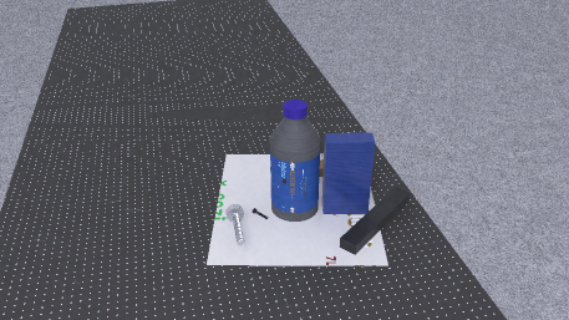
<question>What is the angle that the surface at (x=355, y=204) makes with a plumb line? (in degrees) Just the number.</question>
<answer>0</answer>
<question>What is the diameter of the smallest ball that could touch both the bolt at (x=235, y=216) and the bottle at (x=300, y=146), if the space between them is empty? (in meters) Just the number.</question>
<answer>0.041</answer>
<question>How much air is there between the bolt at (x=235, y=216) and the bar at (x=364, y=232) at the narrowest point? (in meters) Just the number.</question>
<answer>0.120</answer>
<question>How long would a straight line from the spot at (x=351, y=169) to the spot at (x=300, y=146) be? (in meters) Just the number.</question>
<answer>0.081</answer>
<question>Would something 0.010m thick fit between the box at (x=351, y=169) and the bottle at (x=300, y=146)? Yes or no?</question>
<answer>no</answer>
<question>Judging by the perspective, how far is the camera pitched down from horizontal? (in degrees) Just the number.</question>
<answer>32</answer>
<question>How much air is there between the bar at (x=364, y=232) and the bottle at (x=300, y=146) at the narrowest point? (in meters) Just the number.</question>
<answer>0.063</answer>
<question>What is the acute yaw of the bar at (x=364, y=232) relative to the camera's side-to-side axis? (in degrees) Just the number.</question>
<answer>52</answer>
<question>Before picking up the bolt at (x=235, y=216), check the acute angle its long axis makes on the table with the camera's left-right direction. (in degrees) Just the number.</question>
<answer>79</answer>
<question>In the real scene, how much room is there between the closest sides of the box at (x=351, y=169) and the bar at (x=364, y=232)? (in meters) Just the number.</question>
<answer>0.007</answer>
